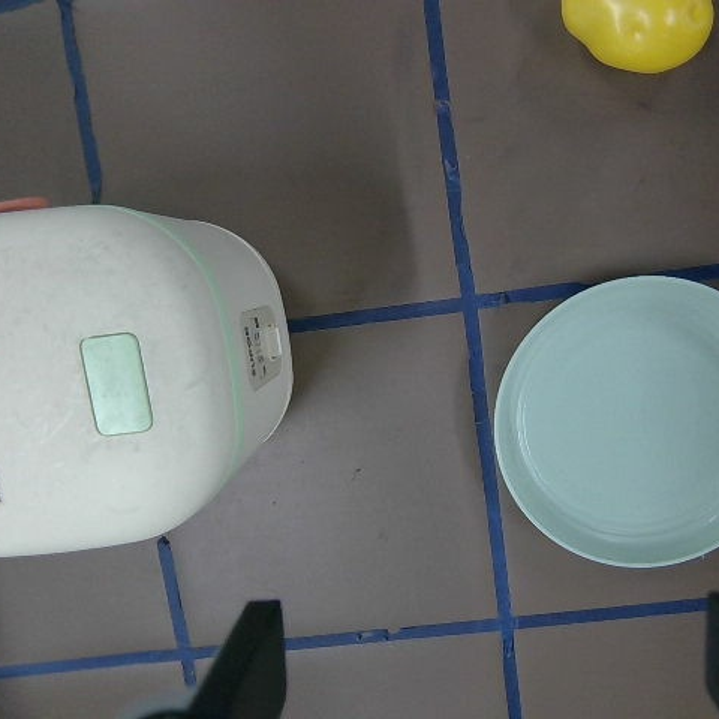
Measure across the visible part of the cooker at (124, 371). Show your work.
Physical size ≈ 15.6 cm
Edges: (124, 208), (124, 541)
Apparent size = 541 − 208 = 333 px
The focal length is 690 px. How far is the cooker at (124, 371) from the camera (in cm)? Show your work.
Distance from the camera = focal length × physical size / apparent size = 690 × 15.6 / 333 = 32.3 cm
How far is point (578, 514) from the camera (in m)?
0.490
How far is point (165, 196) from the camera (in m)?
0.480
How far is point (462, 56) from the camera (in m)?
0.458
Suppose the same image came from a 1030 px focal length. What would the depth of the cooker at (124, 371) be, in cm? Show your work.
Distance from the camera = focal length × physical size / apparent size = 1030 × 15.6 / 333 = 48.3 cm
